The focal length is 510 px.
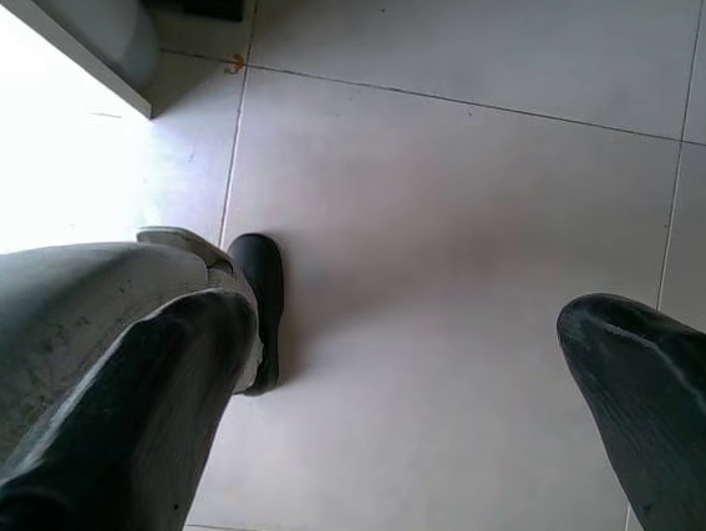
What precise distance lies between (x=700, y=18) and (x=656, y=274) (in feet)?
1.14

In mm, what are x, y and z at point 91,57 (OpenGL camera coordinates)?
(-240, 190, -464)

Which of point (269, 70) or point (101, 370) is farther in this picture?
point (269, 70)

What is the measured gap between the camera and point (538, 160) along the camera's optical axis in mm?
644

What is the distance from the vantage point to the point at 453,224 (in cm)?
64.1

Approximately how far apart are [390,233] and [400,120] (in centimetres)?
14.3

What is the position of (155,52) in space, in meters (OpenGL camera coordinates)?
(-0.232, 0.250, -0.593)

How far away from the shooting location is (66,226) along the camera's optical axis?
0.62m

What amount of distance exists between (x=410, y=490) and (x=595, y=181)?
0.47 meters

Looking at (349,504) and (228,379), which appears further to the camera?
(349,504)

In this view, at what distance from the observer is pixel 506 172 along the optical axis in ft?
2.10

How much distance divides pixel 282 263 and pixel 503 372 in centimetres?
32.0

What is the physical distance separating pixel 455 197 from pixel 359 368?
0.819ft

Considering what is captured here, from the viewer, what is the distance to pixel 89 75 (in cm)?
47.2

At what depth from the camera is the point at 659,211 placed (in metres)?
0.66

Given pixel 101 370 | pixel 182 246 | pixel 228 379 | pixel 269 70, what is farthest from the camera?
pixel 269 70

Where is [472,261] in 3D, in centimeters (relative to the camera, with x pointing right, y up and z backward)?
(15.4, 0.6, -64.4)

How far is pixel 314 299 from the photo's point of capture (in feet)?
2.09

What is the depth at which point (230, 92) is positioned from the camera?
620 millimetres

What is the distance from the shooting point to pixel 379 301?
25.21 inches

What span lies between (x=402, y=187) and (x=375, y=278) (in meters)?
0.12

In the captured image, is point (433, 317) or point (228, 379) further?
point (433, 317)

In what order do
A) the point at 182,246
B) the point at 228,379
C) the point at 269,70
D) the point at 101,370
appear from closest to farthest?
the point at 101,370 → the point at 228,379 → the point at 182,246 → the point at 269,70
